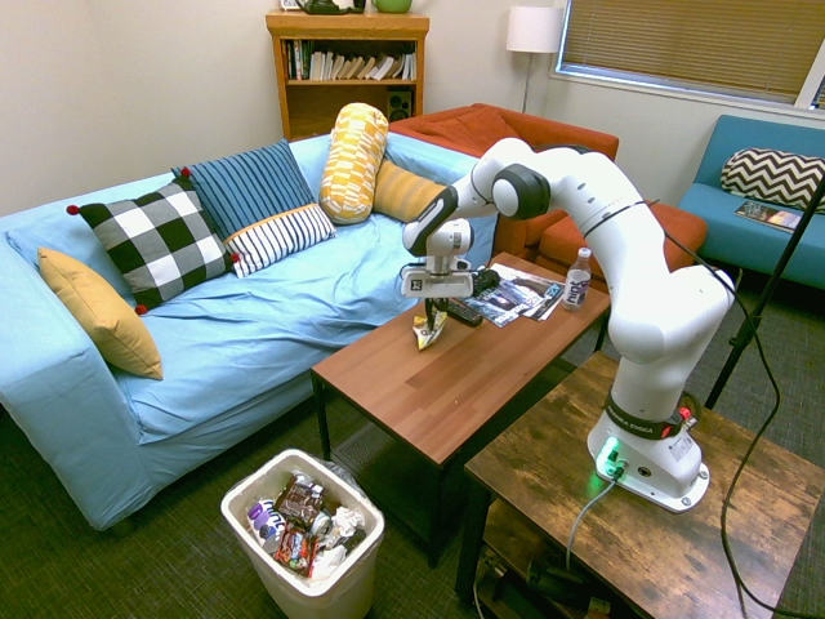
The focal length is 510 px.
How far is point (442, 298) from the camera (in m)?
1.434
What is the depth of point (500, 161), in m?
1.004
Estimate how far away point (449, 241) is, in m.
1.266
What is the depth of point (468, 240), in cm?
128.5
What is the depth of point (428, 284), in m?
1.409
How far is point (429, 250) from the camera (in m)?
1.260
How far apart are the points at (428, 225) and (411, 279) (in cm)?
23.6
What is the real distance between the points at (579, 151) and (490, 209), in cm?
22.6
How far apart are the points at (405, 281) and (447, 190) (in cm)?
34.1
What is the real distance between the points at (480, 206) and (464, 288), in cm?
36.9
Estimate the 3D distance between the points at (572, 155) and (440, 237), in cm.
40.9
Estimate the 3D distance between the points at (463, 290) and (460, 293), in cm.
1.0
